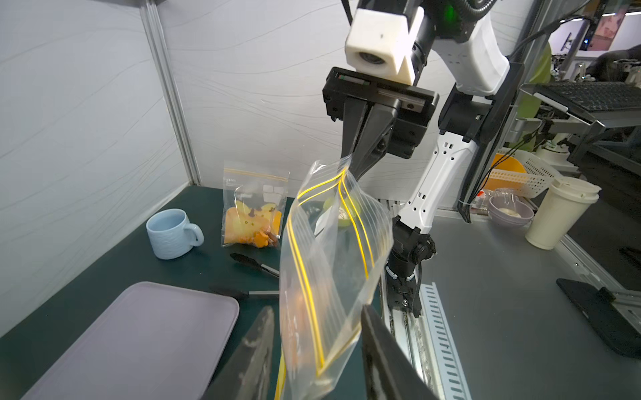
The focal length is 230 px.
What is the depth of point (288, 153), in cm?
80.3
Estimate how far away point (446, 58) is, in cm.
31.0
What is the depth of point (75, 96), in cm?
51.3
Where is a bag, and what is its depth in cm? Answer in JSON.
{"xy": [254, 186], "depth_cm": 60.6}
